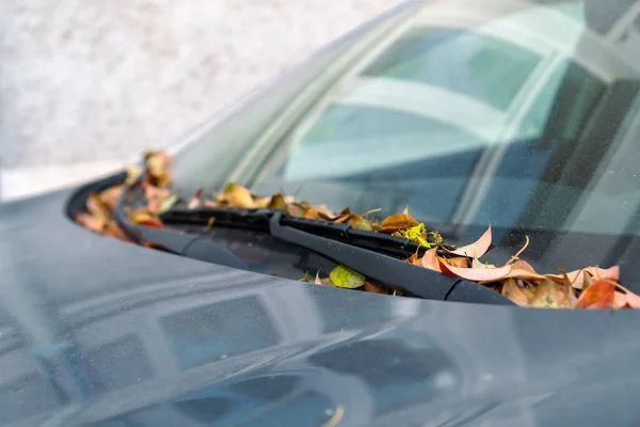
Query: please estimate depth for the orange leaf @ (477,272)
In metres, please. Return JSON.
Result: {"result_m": 1.338}
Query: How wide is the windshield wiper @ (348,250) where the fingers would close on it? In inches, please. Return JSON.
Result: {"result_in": 1.7}
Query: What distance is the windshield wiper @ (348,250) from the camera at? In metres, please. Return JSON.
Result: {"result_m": 1.466}
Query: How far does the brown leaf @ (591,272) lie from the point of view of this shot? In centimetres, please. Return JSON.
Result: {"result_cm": 129.0}
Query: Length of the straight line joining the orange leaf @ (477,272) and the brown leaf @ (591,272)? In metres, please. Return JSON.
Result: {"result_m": 0.131}
